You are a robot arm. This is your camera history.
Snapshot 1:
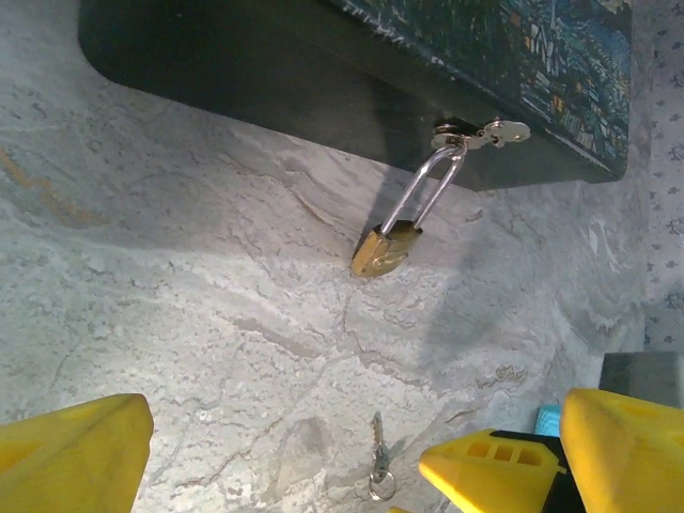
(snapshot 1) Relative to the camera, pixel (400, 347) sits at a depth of 23.1 centimetres.
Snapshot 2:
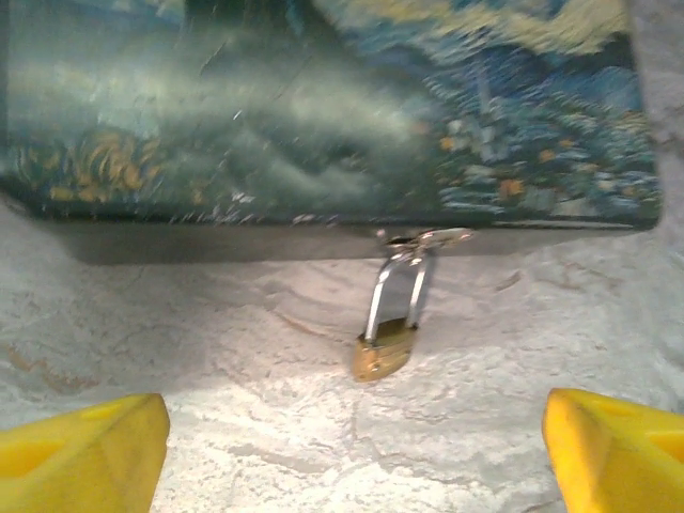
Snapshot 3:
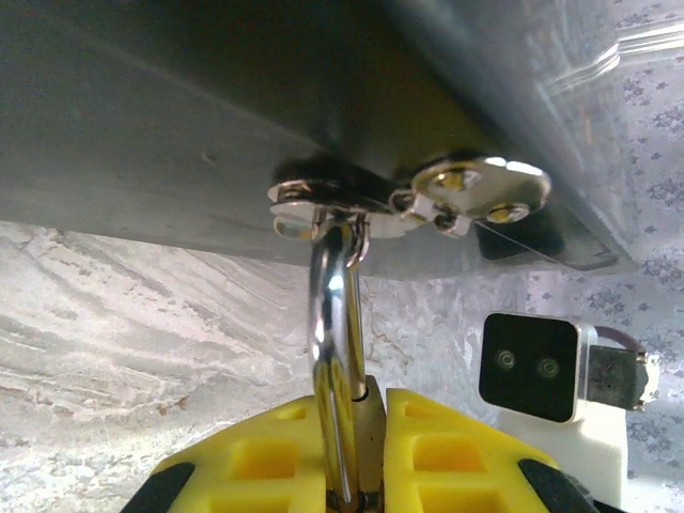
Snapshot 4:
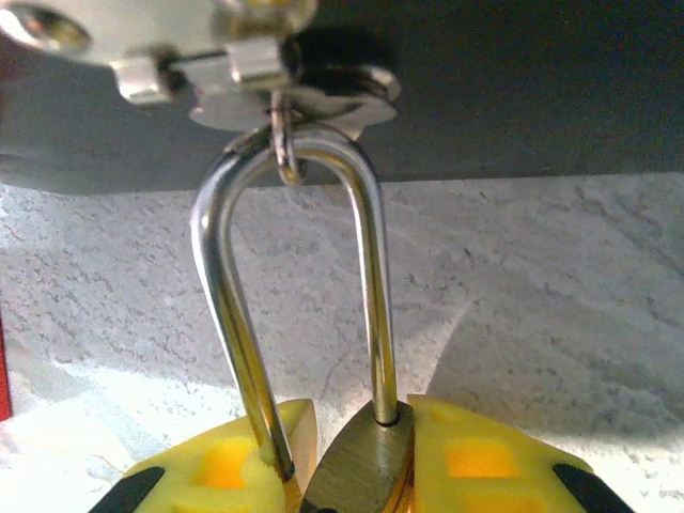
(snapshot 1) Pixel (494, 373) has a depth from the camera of 30.1 centimetres.
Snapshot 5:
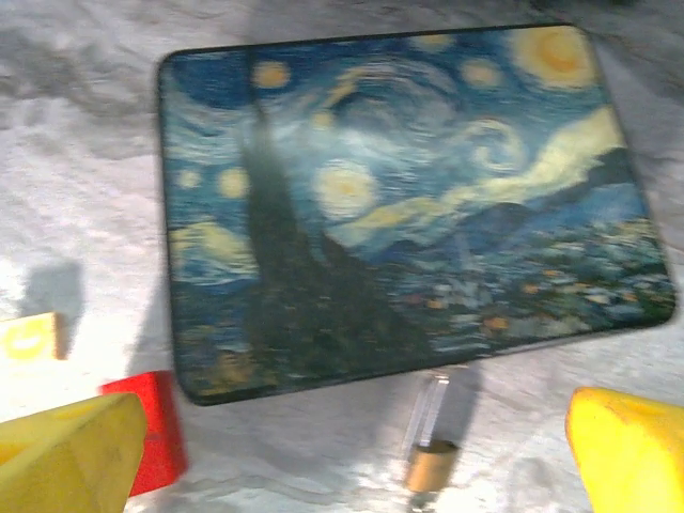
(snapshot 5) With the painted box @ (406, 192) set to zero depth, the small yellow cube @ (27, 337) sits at 3.7 centimetres.
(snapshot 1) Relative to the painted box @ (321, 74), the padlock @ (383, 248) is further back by 6.8 centimetres.
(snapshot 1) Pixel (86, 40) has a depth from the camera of 12.1 centimetres.
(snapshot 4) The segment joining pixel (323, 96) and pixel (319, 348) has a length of 7.1 centimetres.
